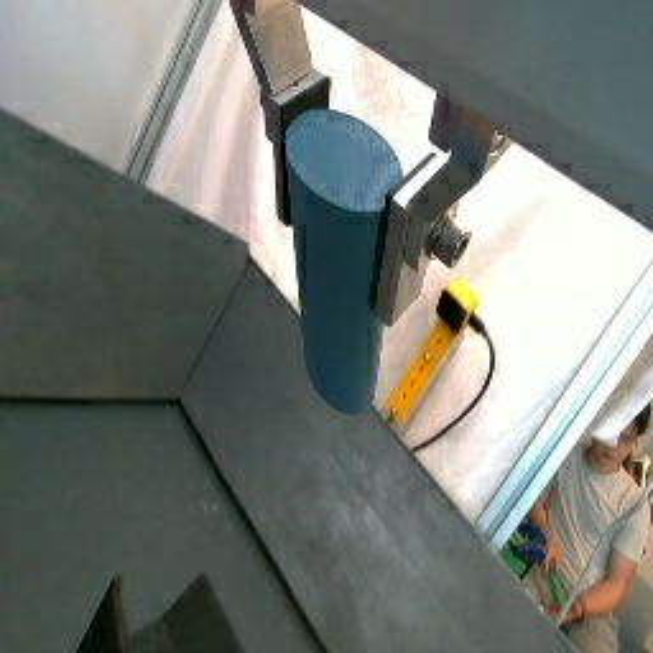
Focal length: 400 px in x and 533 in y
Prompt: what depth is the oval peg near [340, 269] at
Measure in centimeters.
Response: 12.6 cm

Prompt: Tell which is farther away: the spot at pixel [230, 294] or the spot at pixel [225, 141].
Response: The spot at pixel [225, 141]

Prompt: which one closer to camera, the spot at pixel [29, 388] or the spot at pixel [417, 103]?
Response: The spot at pixel [29, 388]

